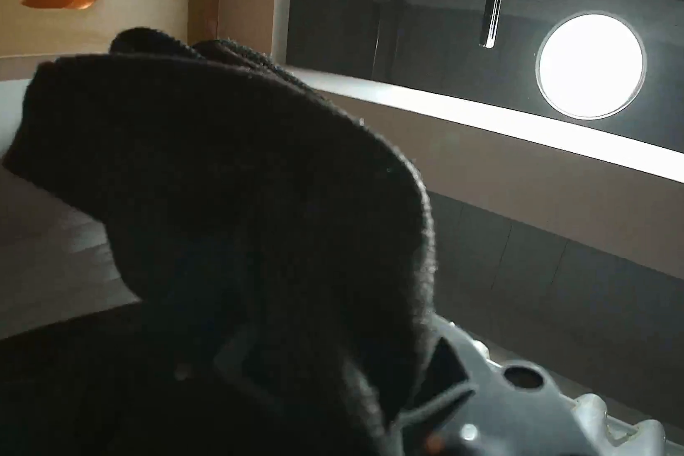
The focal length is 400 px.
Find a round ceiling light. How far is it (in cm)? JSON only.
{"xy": [590, 65], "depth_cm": 157.3}
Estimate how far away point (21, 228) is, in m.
1.840
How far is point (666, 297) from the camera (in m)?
3.082
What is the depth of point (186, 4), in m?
1.896
